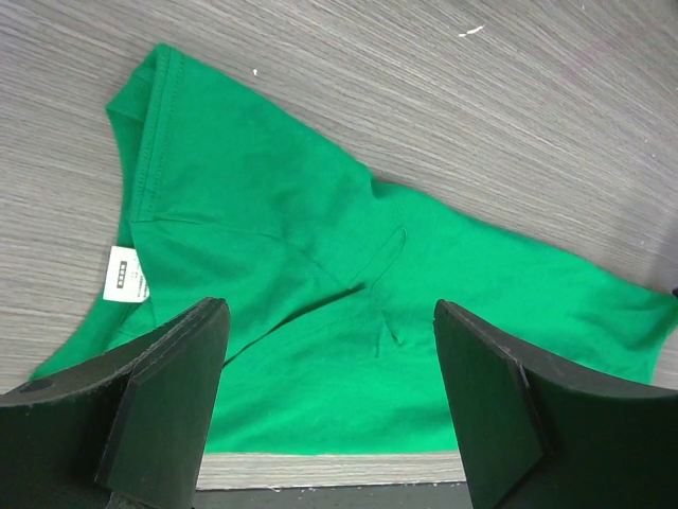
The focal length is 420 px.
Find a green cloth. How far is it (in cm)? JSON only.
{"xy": [248, 211], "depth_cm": 24.5}
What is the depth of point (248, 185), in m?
0.240
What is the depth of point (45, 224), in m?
0.220
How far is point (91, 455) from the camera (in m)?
0.065
